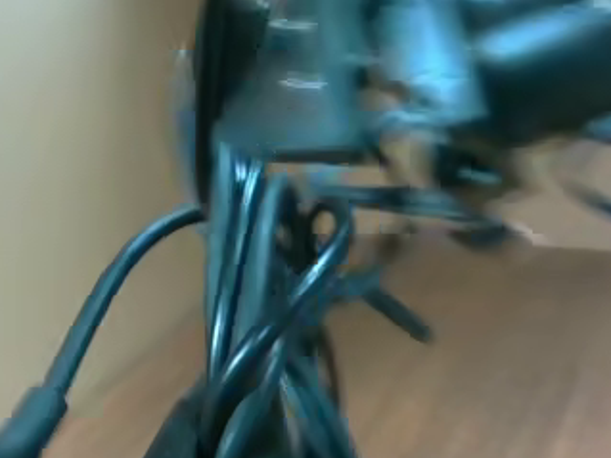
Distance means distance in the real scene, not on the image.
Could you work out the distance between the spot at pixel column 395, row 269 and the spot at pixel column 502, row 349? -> 9.4 inches
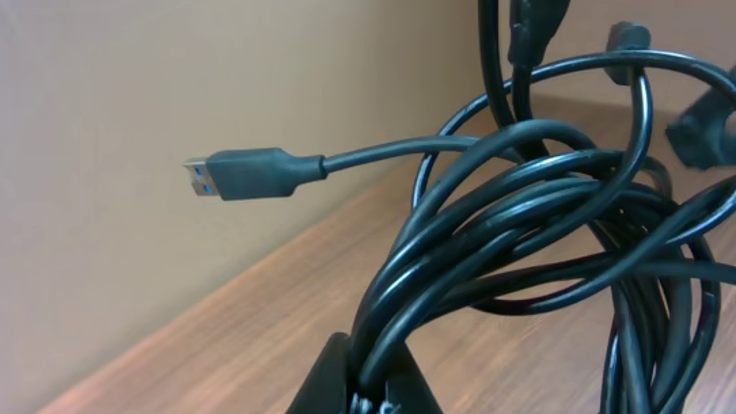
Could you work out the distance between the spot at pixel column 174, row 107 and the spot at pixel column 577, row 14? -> 27.6 inches
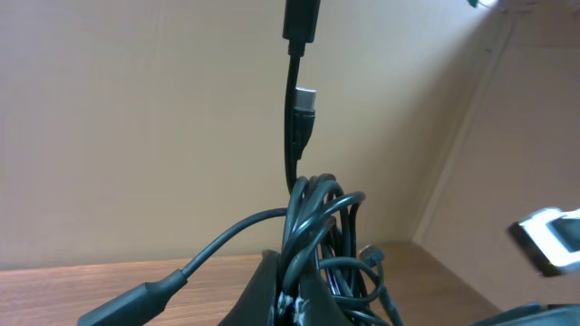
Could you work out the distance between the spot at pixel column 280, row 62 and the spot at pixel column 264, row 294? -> 23.8 inches
